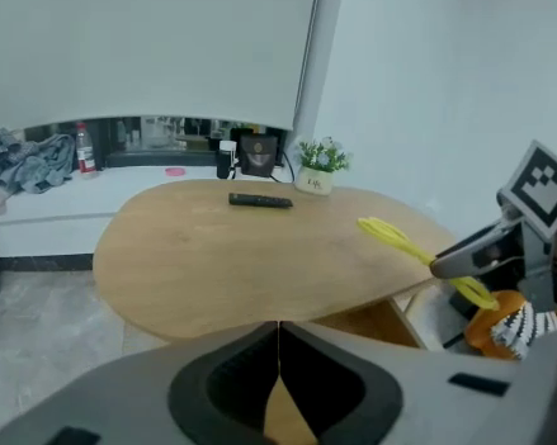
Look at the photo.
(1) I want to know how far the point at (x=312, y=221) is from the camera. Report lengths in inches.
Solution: Roughly 17.0 inches.
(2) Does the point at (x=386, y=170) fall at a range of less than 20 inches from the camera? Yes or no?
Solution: No
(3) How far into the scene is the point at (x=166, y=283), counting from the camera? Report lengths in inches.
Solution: The point at (x=166, y=283) sits about 8.3 inches away.
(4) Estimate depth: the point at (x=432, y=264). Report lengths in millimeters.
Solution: 197 millimeters from the camera.
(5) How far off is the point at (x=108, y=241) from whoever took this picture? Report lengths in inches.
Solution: Maybe 9.7 inches.
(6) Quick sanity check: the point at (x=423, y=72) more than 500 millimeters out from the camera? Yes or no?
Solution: Yes
